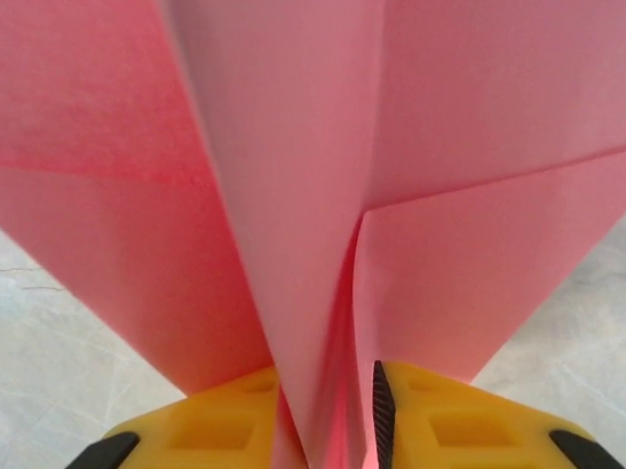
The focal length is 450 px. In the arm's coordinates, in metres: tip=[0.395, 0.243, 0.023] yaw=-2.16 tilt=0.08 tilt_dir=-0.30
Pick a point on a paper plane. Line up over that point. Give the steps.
Paper plane: at (317, 110)
Going straight down, the gripper lands at: (341, 383)
Offset right in the image ≈ -0.004 m
Offset up in the image ≈ 0.056 m
Image right, in the arm's axes = (cos(yaw), sin(yaw)) = (cos(-2.16), sin(-2.16)) = (-0.556, -0.831)
Image up, in the arm's axes = (-sin(yaw), cos(yaw)) = (0.831, -0.556)
Move = offset right × image right + offset up × image up = -0.004 × (-0.556, -0.831) + 0.056 × (0.831, -0.556) = (0.049, -0.028) m
Target = tip + move = (0.395, 0.243) + (0.049, -0.028) = (0.444, 0.215) m
Length of the move = √(0.049² + (-0.028)²) = 0.056 m
Lined up already (within 0.02 m)? 0.056 ≥ 0.02, so no
